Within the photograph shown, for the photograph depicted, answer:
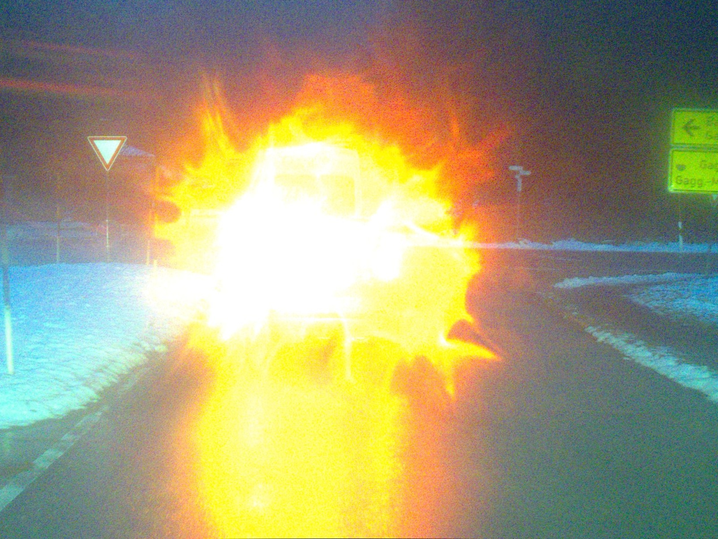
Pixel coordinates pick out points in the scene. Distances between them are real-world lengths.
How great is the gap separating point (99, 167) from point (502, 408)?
70.8 feet

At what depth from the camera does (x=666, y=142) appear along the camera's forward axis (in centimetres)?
2466

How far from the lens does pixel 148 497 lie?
28.2 ft

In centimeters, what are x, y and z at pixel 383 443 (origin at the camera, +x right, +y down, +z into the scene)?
(17, 119, 1066)

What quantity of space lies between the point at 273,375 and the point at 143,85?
18.3m

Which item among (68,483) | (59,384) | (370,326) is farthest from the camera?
(370,326)

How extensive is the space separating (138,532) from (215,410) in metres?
4.88

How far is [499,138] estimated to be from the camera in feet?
228

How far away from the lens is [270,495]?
8.61m

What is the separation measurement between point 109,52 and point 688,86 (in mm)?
13432

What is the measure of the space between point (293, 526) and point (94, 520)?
106 cm

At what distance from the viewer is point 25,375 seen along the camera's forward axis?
12.3m

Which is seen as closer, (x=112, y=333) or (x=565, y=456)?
(x=565, y=456)

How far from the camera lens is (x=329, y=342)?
51.9ft

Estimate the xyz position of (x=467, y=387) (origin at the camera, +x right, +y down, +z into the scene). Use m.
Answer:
(0.99, 1.08, 14.09)

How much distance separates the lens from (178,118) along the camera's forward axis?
33.2 metres

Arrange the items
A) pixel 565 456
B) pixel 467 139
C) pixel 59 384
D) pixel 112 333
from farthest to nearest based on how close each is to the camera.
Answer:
pixel 467 139
pixel 112 333
pixel 59 384
pixel 565 456

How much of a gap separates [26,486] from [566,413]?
5.14 metres

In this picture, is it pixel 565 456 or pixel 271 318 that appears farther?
pixel 271 318

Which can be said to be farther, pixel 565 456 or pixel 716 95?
pixel 716 95

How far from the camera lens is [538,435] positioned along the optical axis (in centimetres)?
1129

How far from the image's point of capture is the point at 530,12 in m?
65.9

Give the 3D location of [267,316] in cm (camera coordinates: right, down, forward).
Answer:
(-94, 48, 1578)
